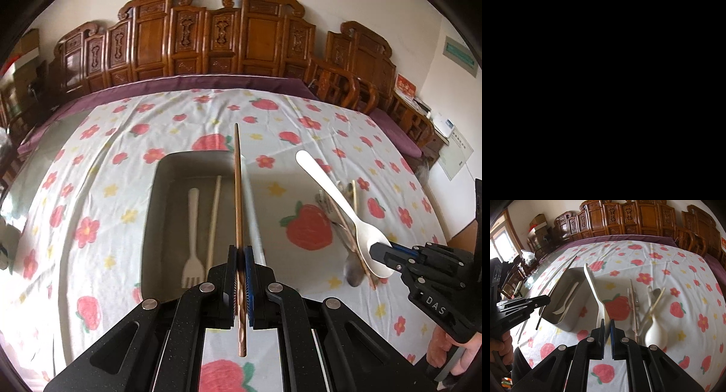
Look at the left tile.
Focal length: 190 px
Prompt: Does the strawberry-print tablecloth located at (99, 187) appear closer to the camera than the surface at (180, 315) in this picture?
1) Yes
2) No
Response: 2

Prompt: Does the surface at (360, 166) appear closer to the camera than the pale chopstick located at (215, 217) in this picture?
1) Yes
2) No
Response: 2

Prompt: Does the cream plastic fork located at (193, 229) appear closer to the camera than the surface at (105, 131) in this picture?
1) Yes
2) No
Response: 1

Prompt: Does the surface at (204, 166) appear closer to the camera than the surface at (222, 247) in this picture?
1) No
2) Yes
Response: 1

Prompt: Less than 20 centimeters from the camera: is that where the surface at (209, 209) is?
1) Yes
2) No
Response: 2

